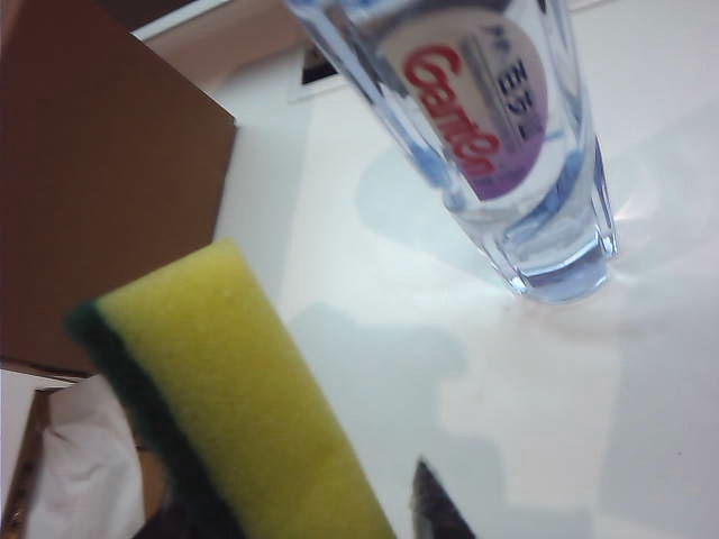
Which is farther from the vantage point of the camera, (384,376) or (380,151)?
(380,151)

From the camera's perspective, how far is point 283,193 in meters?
0.398

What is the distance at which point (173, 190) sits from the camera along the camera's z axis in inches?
15.13

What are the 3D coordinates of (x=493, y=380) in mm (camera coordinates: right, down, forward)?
(68, 60, 271)

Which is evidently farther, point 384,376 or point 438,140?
point 384,376

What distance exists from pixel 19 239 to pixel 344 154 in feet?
0.697

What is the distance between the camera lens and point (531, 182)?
16.6 cm

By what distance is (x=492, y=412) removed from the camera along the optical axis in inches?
10.47

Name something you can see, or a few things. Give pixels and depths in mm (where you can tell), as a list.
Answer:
- bottle (494, 125): 136 mm
- sponge (226, 383)

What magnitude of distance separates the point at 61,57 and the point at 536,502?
1.210 ft

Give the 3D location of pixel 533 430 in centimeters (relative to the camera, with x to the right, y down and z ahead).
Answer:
(8.3, 8.1, 25.4)

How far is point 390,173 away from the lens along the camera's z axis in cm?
35.3

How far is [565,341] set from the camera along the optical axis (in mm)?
261

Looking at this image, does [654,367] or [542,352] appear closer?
[654,367]

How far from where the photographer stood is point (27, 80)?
0.980ft

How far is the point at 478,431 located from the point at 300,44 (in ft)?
1.171

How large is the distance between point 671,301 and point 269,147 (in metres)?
0.311

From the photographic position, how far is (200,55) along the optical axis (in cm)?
52.5
